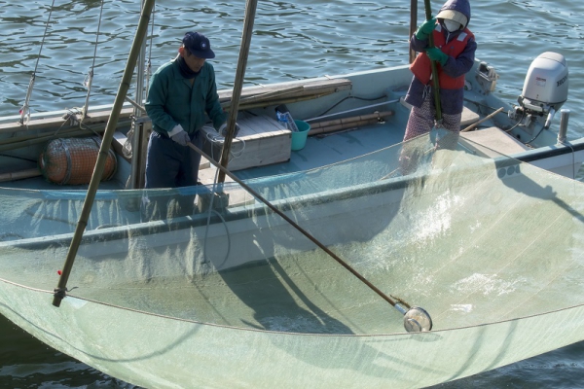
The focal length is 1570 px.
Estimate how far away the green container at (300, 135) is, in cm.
1462.5
